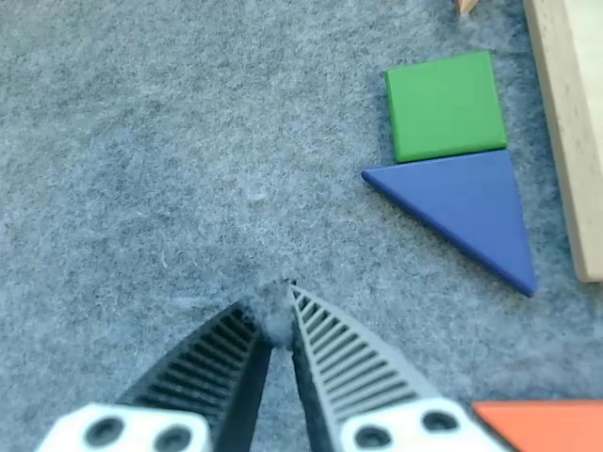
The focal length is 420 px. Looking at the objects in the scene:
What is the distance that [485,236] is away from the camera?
129mm

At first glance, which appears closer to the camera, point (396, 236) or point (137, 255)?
point (396, 236)

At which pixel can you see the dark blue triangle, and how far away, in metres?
(466, 208), 0.132 metres

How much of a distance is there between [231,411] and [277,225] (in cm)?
8.1

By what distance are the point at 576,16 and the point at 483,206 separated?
0.075m

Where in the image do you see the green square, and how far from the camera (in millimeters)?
[443, 104], 140 millimeters

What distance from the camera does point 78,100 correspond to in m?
0.192

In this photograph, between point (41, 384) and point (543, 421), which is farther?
point (41, 384)

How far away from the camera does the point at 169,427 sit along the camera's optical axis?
7.3 centimetres

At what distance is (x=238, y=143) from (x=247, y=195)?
0.022m

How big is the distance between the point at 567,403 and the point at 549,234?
0.050 meters

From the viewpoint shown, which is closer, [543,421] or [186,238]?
[543,421]

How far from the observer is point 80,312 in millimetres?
170

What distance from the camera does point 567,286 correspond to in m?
0.130

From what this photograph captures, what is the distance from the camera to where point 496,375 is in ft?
0.426

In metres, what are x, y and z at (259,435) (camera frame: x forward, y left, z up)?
(0.141, 0.014, -0.069)

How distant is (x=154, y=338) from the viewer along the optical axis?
16.0cm

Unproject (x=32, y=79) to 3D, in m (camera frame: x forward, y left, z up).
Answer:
(0.202, 0.128, 0.070)

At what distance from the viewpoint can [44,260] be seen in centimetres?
17.9
